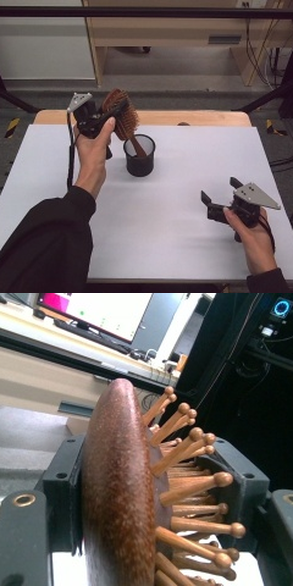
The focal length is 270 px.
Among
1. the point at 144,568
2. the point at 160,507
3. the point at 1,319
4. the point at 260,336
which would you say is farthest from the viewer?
the point at 260,336

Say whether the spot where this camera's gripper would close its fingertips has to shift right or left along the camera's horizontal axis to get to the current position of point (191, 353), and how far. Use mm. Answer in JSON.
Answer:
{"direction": "right", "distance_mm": 209}

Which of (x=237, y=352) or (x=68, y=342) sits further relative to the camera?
(x=237, y=352)

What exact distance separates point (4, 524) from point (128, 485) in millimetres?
32

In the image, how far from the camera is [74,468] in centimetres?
8.9

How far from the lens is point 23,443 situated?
1.59m

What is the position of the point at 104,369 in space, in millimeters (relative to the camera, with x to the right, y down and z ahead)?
(-167, -274, 1022)

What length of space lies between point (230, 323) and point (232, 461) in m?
1.32

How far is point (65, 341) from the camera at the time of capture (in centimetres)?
116.8

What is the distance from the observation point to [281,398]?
127.5 cm

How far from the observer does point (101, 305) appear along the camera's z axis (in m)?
1.50

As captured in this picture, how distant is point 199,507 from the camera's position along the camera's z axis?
93 millimetres

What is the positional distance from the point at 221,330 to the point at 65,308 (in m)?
0.84

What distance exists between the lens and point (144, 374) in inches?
59.09

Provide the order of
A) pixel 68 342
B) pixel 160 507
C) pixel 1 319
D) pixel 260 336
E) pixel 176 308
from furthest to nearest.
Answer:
1. pixel 176 308
2. pixel 260 336
3. pixel 68 342
4. pixel 1 319
5. pixel 160 507

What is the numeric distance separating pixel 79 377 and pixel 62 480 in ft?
4.37

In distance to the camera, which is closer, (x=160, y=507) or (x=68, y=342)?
(x=160, y=507)

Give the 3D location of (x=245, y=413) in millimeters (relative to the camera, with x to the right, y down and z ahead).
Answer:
(498, -133, 1407)

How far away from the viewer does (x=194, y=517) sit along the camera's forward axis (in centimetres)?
9.4

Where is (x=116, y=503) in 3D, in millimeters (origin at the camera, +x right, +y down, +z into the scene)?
(-8, 16, 67)

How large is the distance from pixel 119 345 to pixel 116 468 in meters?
1.63

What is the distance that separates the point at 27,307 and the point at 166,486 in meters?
1.66

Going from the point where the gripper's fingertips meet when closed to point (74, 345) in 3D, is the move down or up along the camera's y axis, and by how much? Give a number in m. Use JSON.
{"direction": "up", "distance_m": 0.442}

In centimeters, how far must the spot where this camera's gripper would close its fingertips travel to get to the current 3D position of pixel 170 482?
2.1

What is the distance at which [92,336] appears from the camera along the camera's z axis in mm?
1446

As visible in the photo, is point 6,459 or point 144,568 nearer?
point 144,568

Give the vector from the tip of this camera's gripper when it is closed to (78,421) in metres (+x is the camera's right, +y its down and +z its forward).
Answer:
(-0.506, -0.139, 1.823)
